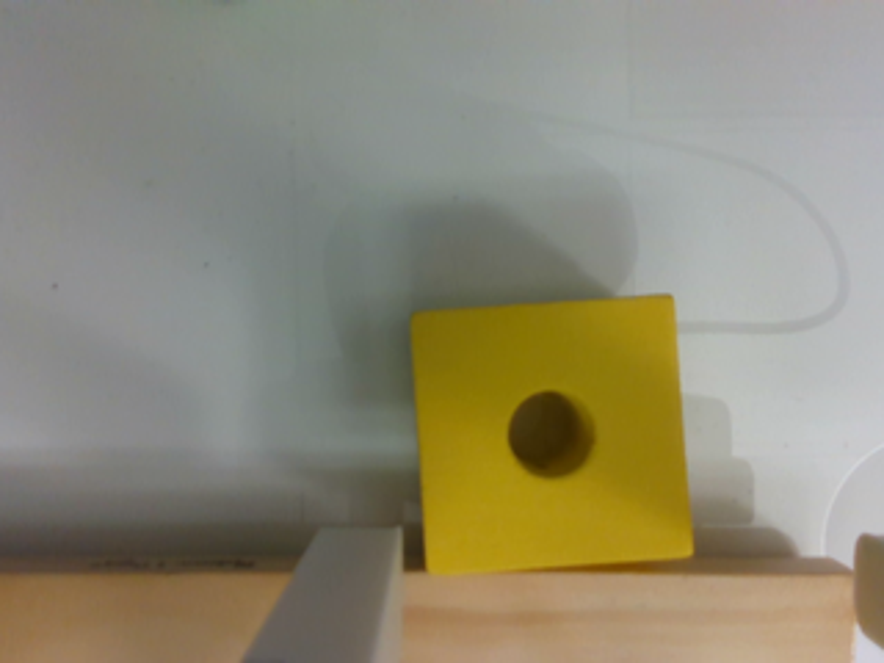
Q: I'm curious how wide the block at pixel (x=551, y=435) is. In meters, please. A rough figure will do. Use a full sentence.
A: A grasp on the block at pixel (x=551, y=435) requires a jaw opening of about 0.05m.
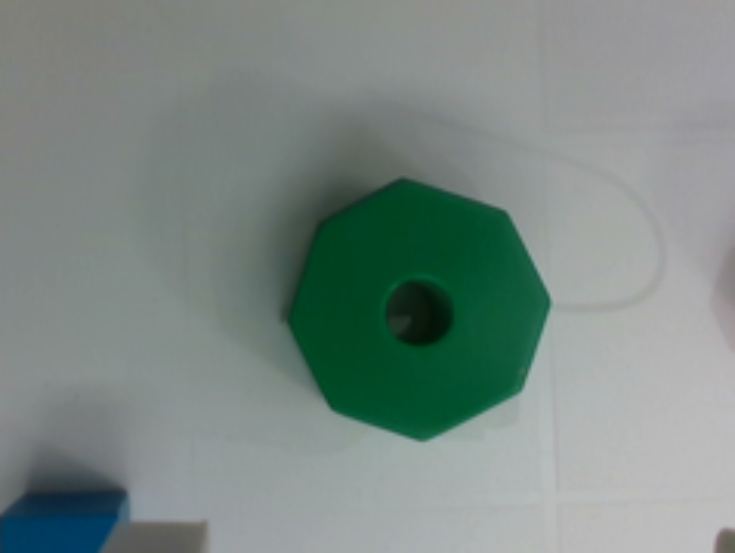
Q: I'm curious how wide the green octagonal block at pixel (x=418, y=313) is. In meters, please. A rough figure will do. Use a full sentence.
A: A grasp on the green octagonal block at pixel (x=418, y=313) requires a jaw opening of about 0.06m.
